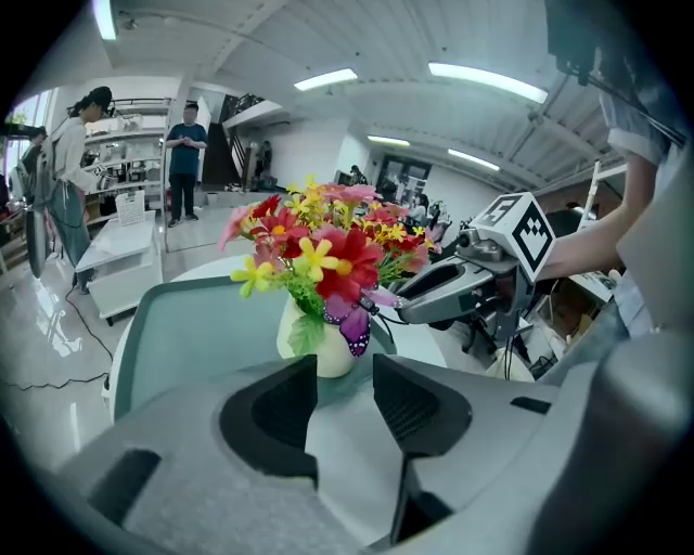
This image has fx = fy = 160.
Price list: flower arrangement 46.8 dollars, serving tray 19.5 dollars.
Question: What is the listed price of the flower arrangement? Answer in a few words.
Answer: 46.8 dollars.

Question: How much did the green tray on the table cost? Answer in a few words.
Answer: Can't tell from the photo.

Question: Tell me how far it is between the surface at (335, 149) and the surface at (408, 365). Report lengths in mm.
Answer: 4916 millimeters

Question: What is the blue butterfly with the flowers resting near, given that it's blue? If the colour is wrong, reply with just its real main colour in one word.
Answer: Purple

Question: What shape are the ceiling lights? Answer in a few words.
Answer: Long, thin rectangles.

